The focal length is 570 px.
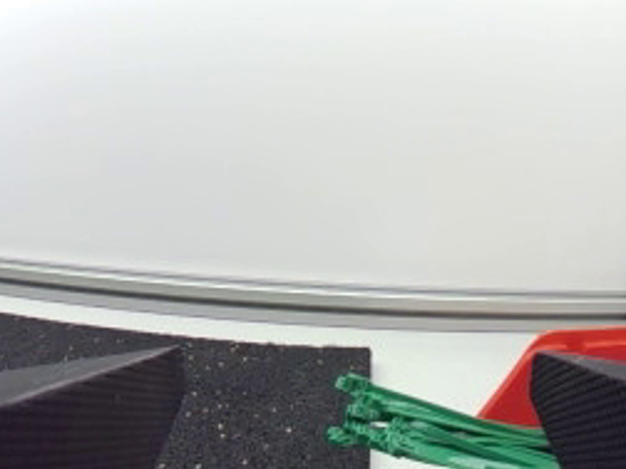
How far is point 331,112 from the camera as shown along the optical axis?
23.90 inches

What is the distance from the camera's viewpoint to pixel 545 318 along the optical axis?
0.599 metres

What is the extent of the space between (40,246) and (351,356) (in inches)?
17.37

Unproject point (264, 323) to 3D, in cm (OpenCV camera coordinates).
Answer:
(-5.4, 9.8, 61.4)

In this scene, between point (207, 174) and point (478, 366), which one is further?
point (207, 174)

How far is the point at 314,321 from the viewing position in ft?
2.025

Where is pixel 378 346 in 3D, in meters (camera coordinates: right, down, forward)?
(0.066, 0.115, 0.570)

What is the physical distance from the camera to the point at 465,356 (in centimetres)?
54.5

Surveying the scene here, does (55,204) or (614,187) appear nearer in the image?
(614,187)

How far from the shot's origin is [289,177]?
630 mm

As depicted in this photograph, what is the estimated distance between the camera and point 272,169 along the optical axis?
24.78 inches

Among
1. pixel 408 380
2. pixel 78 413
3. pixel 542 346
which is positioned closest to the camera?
pixel 78 413

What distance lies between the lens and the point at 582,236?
60.9 cm

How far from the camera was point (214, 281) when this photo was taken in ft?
2.093

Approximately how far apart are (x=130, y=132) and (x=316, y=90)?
0.740 feet

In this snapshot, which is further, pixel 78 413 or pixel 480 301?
pixel 480 301

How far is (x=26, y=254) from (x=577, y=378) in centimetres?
74.5

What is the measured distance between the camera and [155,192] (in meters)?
0.650

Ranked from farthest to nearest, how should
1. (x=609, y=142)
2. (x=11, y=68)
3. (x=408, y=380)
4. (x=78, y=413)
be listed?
(x=11, y=68), (x=609, y=142), (x=408, y=380), (x=78, y=413)

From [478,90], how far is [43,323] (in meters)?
0.531

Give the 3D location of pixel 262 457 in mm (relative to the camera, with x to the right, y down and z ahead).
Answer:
(-36, 151, 361)

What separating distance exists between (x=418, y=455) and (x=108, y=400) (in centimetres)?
21.8
